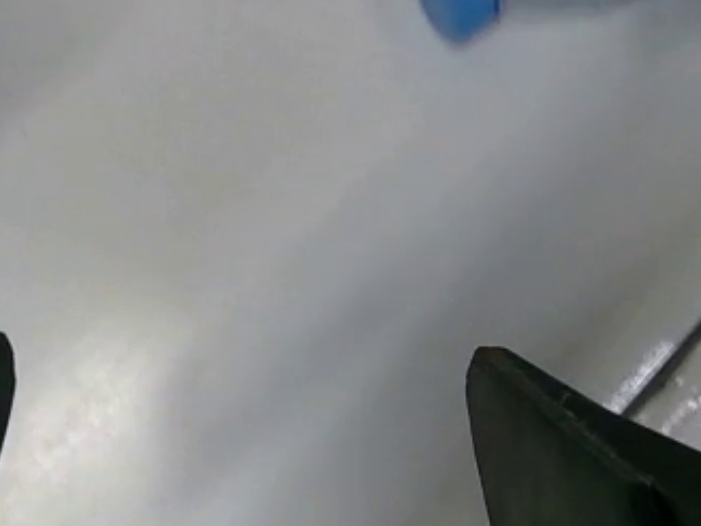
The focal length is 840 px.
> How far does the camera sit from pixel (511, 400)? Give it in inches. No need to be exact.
approx. 5 in
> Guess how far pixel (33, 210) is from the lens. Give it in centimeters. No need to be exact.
approx. 34 cm
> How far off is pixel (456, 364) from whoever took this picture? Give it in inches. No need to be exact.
approx. 14 in
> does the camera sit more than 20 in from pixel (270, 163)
no
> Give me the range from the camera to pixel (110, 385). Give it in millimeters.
approx. 331 mm
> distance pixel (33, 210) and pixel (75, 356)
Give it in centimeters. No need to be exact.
approx. 6 cm
